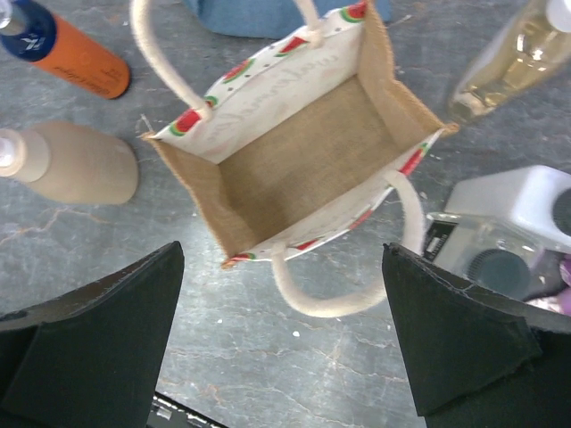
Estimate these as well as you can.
Operator: Could you estimate how far the white-capped bottle @ (74, 164) is from the fingertips of the gripper in mm? Roughly is fine.
Robot: 288
